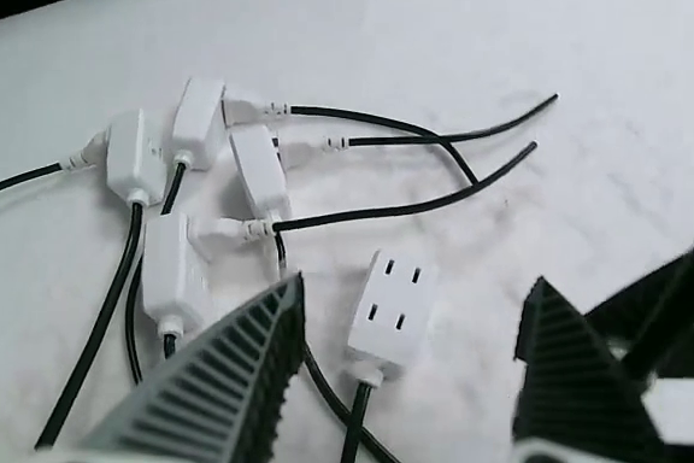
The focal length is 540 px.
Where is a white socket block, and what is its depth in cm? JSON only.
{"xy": [136, 170], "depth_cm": 27.4}
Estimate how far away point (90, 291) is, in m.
0.267
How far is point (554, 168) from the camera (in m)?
0.279
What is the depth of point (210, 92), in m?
0.305
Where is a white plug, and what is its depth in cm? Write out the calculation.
Position in the image: (388, 330)
Edge pixels: (372, 384), (409, 259)
Apparent size = √((409 - 372)² + (384 - 259)²) = 130 px
Actual size ≈ 5.3 cm
Distance from the camera = focal length × actual size / apparent size = 540 × 5.3 / 130 = 22.0 cm
